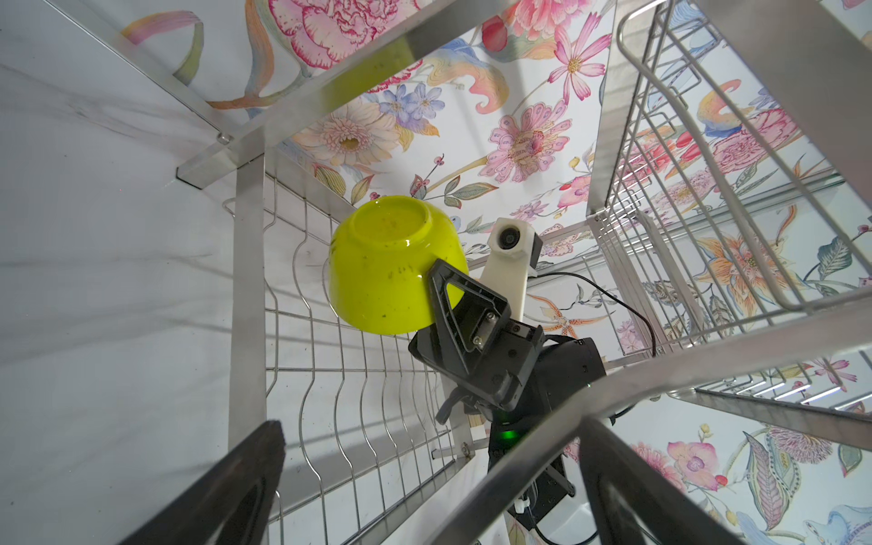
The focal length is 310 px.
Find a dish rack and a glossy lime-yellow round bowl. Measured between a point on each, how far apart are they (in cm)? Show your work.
Dish rack: pixel (370, 458), depth ≈ 34.1 cm
Glossy lime-yellow round bowl: pixel (392, 239), depth ≈ 20.2 cm
Gap across the image ≈ 22.1 cm
Depth gap = 34.1 - 20.2 = 13.9 cm
Straight-line distance = sqrt(gap across the image^2 + depth gap^2) = sqrt(22.1^2 + 13.9^2) = 26.1 cm
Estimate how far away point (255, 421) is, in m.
0.168
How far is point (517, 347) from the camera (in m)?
0.230
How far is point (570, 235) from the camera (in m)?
0.492
